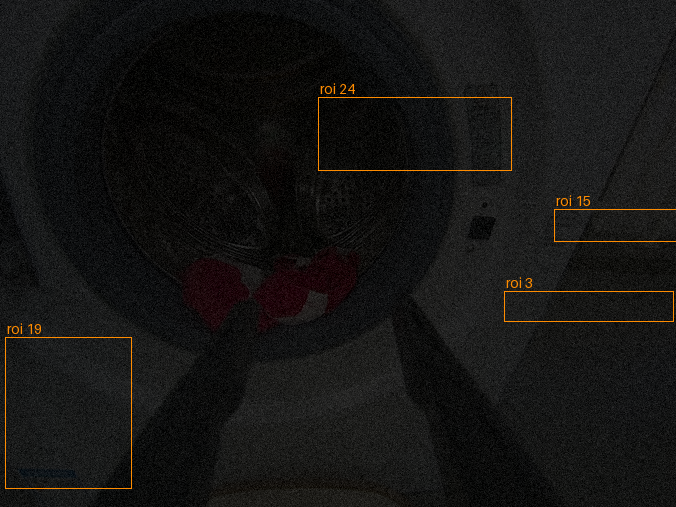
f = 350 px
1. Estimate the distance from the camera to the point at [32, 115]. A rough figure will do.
about 21 centimeters
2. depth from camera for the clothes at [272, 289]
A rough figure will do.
about 38 centimeters
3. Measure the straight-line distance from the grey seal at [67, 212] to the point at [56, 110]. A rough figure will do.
about 7 centimeters
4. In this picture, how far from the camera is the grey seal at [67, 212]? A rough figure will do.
about 25 centimeters
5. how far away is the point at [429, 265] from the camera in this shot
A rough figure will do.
about 32 centimeters
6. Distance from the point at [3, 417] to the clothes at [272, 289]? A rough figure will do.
about 29 centimeters
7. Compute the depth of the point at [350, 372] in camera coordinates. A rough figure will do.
about 37 centimeters
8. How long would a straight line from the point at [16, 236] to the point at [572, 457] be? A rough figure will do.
about 83 centimeters
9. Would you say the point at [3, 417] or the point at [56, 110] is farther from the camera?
the point at [3, 417]
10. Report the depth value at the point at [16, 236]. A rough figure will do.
about 25 centimeters
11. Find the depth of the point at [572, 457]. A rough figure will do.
about 60 centimeters
